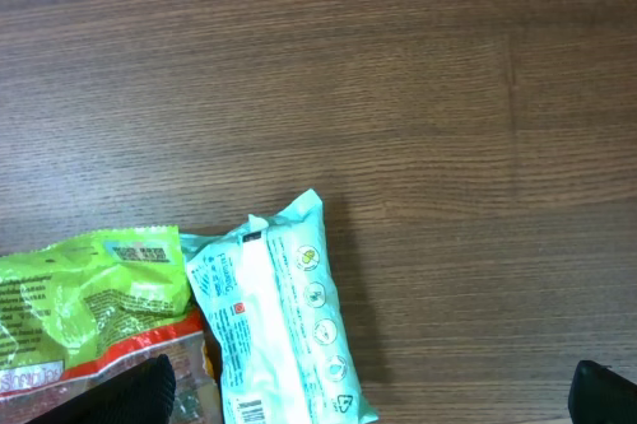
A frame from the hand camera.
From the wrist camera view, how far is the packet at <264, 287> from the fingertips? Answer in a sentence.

I'd put it at 4.9 in.

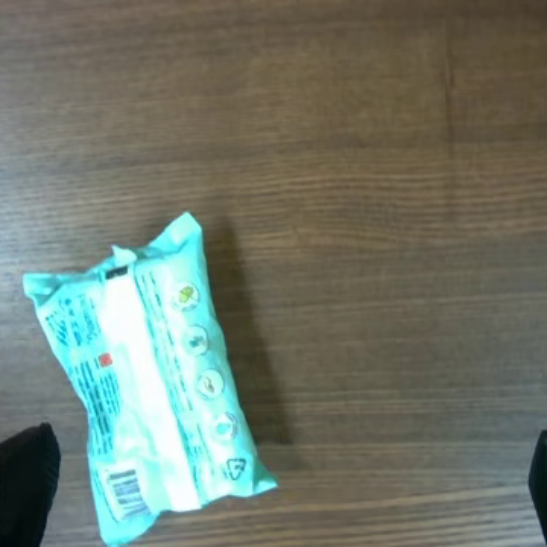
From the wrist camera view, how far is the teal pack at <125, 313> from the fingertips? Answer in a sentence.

I'd put it at 5.2 in.

